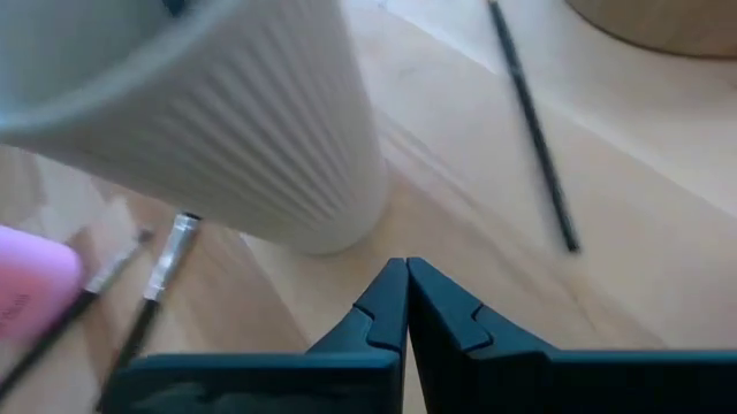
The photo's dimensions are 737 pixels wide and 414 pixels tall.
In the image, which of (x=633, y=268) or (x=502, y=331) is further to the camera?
(x=633, y=268)

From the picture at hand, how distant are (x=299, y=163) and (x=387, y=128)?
89 millimetres

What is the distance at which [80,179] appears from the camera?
0.22 m

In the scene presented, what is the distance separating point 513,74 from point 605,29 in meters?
0.04

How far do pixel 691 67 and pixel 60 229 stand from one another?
31.7 centimetres

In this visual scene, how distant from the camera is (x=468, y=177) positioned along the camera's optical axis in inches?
5.98

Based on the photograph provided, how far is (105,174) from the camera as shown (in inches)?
2.80

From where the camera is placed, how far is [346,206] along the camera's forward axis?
4.95 inches

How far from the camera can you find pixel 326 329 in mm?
142

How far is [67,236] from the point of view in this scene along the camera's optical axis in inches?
8.08

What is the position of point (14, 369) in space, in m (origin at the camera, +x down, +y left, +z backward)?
(0.077, 0.170, -0.174)

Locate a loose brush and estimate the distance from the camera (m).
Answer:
(530, 115), 0.154 m

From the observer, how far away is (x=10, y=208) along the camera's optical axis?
23.1 centimetres

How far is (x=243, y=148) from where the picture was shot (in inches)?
2.97

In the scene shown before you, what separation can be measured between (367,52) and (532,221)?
0.12m

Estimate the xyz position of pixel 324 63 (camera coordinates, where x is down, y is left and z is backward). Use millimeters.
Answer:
(-31, 11, -80)

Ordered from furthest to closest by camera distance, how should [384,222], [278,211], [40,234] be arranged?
1. [40,234]
2. [384,222]
3. [278,211]

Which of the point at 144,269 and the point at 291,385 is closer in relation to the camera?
the point at 291,385
